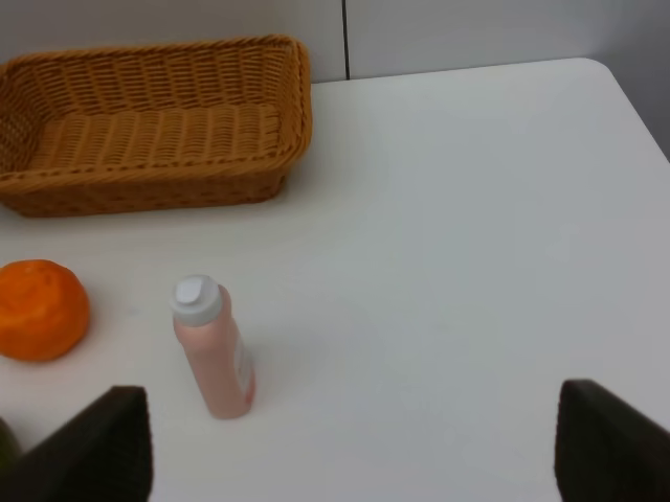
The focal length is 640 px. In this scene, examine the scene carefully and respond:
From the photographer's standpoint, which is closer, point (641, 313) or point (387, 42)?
point (641, 313)

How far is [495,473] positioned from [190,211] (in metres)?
0.326

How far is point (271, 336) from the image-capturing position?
462mm

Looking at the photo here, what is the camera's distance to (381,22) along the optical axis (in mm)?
639

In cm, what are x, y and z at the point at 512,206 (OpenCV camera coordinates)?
(14.9, -4.0, 54.4)

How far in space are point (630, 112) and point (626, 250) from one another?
19.2 cm

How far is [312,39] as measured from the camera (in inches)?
25.50

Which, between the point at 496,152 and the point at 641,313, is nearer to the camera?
the point at 641,313

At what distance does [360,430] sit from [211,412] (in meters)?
0.097

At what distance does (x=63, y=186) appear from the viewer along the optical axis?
0.491m

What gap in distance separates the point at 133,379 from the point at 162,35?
0.359m

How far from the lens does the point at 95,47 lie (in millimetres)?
640

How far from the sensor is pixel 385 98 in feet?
2.158

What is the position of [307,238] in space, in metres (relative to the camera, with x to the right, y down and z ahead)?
(-0.025, -0.012, 0.527)

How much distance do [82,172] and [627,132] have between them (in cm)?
48.5

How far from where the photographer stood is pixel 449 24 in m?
0.648

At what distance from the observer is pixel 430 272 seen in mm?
497

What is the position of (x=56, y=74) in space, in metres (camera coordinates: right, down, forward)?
(-0.269, -0.171, 0.618)

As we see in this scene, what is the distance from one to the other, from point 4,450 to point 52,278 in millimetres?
121

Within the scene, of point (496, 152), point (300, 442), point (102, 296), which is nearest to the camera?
point (300, 442)

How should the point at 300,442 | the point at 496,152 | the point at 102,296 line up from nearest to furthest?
the point at 300,442 < the point at 102,296 < the point at 496,152

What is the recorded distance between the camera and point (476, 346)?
1.471 feet
